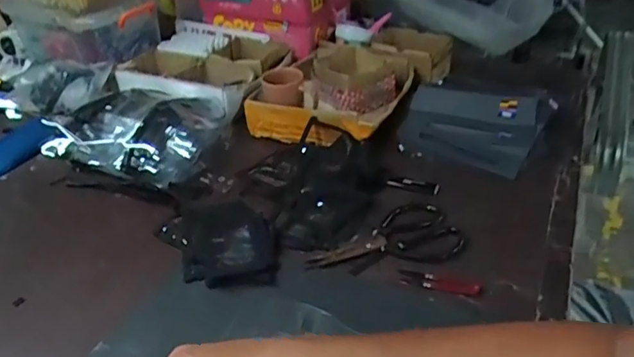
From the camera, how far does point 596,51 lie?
6.023ft

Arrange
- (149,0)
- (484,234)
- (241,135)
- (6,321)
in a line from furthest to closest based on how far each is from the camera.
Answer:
(149,0) > (241,135) > (484,234) > (6,321)

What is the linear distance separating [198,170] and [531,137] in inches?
22.87

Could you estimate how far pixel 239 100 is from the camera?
1.038 metres

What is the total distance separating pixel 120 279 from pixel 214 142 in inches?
12.91

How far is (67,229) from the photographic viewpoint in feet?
2.607

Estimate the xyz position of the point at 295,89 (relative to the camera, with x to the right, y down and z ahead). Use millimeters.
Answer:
(-40, -167, 967)

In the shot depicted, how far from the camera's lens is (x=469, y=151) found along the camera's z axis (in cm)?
89.8

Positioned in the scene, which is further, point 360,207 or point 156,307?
point 360,207

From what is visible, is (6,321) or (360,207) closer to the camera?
(6,321)

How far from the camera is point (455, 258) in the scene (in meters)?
0.705

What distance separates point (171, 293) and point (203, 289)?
4.3 cm

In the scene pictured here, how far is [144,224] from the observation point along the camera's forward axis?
77.8 cm

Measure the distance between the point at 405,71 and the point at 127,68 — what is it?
61.3cm

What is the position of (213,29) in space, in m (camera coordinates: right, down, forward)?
(-0.266, -0.383, 1.317)

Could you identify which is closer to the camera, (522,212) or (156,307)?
(156,307)

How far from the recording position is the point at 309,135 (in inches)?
36.79

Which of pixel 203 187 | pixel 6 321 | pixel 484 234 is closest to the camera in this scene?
pixel 6 321

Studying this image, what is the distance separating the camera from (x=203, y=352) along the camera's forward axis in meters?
0.387

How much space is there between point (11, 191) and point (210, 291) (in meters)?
0.465

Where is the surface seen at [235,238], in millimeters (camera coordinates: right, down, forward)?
(-114, 84, 717)

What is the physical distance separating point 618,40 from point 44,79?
1670 mm

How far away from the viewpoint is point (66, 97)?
3.359 ft
